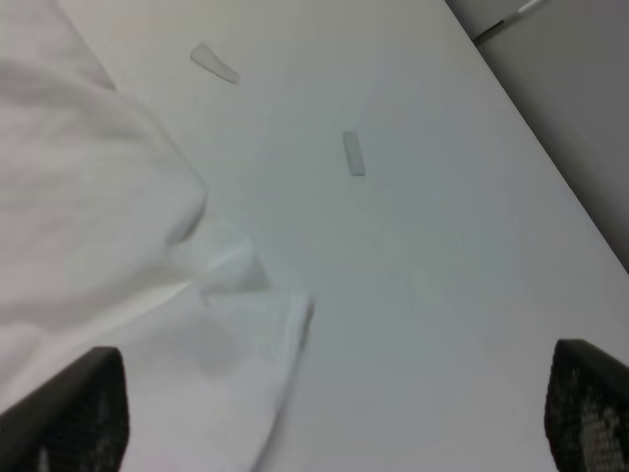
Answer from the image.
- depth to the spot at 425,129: 17.5 inches
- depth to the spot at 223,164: 13.7 inches
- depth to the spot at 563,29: 17.5 inches
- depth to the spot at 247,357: 13.0 inches
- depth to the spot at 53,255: 11.2 inches
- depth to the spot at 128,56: 13.1 inches
